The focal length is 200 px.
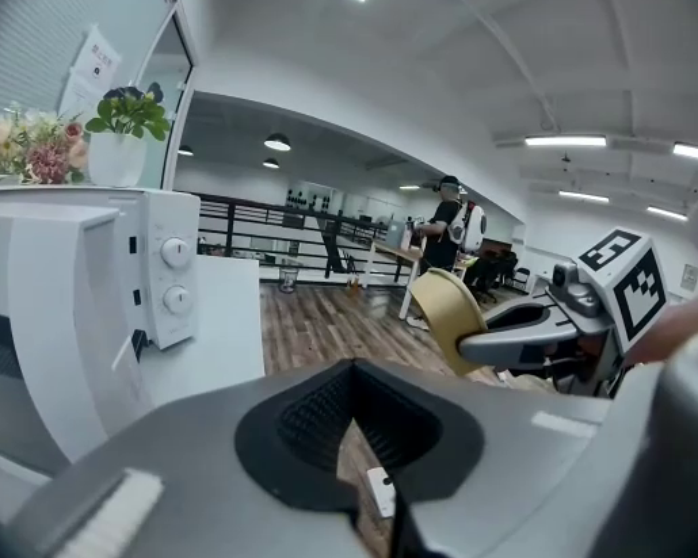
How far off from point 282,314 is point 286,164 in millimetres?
3811

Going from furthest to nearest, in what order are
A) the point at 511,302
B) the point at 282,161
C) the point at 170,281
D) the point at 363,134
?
the point at 282,161
the point at 363,134
the point at 170,281
the point at 511,302

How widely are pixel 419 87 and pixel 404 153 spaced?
1186 mm

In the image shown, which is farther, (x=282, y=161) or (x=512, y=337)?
(x=282, y=161)

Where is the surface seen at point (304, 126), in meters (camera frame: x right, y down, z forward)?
(-0.931, -3.079, 3.449)

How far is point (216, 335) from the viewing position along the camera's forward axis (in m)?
0.353

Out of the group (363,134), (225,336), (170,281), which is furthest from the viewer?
(363,134)

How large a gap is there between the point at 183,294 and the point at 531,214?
24.813 ft

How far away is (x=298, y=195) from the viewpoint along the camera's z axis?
4.241m

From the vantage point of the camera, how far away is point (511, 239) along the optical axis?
5.450m

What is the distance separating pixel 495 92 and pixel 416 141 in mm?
1718

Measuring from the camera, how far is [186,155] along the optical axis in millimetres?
3231

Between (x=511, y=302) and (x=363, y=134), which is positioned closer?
(x=511, y=302)

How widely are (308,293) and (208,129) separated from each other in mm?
4262

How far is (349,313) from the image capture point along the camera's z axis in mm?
2214

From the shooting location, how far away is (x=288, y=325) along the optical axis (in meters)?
1.768

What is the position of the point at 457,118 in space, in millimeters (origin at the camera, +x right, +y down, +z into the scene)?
(1956, -2865, 2756)

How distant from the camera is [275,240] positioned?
3.111m

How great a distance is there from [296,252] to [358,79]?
8.832 feet

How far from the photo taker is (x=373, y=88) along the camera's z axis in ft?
6.883

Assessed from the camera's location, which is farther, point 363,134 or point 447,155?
point 447,155

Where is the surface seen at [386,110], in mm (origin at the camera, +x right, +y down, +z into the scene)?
(527, -2362, 2288)

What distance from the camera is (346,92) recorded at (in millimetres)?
2005
